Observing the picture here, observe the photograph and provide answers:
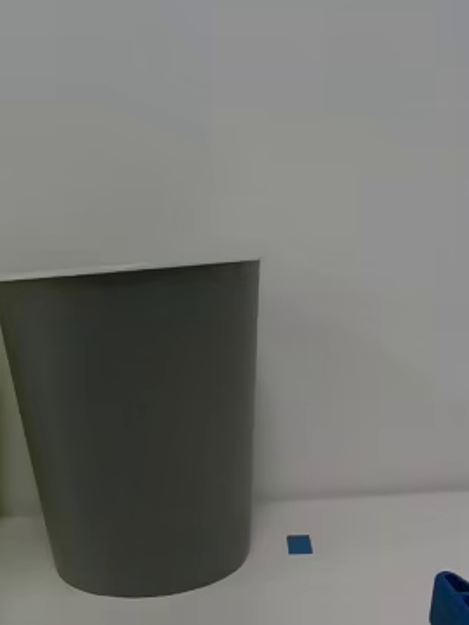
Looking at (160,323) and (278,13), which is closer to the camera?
(160,323)

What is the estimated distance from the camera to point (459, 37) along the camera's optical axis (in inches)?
24.00

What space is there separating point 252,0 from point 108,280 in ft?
1.011

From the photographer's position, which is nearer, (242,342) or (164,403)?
(164,403)

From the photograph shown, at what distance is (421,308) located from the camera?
0.636m

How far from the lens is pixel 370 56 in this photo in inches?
23.92

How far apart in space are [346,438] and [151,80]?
36.3 centimetres

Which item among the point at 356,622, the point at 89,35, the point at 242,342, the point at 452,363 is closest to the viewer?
the point at 356,622

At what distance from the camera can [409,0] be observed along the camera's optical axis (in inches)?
23.77

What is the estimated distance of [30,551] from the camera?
54.9cm

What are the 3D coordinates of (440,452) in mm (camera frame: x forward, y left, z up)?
(653, -196, -135)

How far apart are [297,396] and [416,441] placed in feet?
0.400

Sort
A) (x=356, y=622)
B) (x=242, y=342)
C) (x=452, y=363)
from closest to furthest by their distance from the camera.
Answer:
(x=356, y=622)
(x=242, y=342)
(x=452, y=363)

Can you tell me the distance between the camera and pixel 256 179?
0.614 metres

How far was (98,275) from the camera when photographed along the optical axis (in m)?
0.417

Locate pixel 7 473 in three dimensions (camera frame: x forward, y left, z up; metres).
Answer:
(0.632, 0.219, -0.155)

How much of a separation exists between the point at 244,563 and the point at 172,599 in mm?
75

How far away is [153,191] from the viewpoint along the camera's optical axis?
2.000 ft

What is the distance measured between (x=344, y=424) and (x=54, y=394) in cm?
30.6

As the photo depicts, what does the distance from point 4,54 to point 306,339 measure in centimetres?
35.7

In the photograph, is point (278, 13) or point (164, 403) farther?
point (278, 13)

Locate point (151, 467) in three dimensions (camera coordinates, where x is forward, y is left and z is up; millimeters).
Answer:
(445, 55, -104)

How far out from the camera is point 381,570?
0.488 metres
